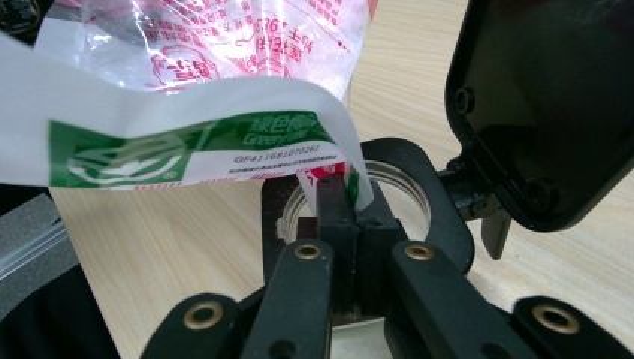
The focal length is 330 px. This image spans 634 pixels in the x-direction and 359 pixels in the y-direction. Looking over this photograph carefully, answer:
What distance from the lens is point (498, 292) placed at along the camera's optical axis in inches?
6.87

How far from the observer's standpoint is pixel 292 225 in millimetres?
120

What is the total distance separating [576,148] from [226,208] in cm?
22.0

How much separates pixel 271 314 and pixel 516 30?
0.102 meters

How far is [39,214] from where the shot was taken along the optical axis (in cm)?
134.0

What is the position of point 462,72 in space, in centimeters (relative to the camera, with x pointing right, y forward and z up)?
(5.7, 12.5, 4.2)

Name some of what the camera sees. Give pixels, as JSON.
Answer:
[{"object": "green label", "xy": [192, 147]}, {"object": "small clear round container", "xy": [441, 217]}]

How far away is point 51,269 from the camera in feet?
3.717

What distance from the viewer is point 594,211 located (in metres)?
0.195

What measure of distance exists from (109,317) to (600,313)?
0.916ft

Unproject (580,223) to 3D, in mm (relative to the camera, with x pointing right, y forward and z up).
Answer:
(158, 191, -26)

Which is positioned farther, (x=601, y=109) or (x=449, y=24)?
(x=449, y=24)

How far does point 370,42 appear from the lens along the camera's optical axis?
38.3cm

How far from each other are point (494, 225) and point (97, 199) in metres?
0.310

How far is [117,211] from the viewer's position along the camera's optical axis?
27.3 centimetres

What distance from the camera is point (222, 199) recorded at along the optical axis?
260 mm

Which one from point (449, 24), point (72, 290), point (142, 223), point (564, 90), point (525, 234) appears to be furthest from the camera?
point (449, 24)

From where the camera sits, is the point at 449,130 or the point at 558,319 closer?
the point at 558,319
